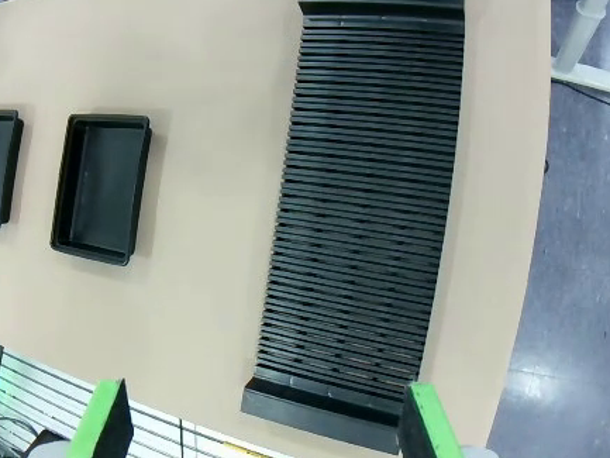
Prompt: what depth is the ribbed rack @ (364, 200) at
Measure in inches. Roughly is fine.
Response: 20 in.

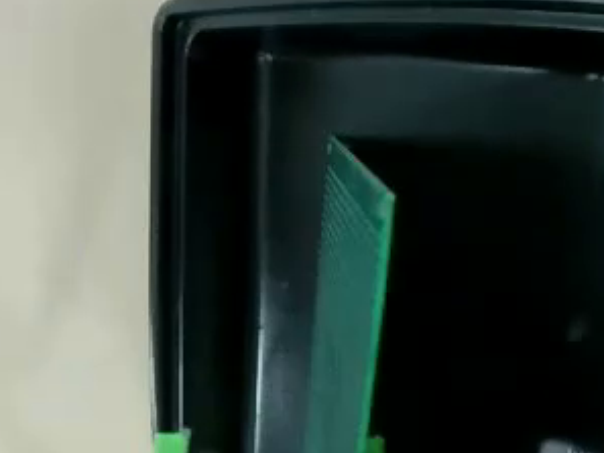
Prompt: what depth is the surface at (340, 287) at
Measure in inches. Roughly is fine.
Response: 6 in.

